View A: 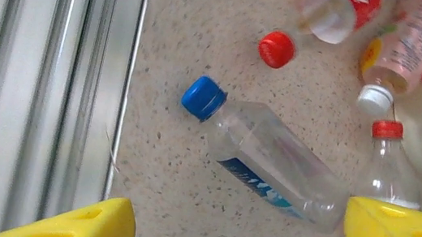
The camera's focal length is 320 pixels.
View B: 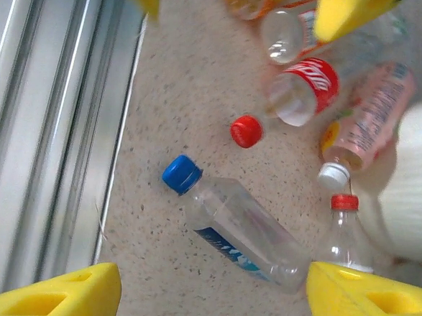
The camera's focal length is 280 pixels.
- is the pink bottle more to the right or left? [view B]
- Right.
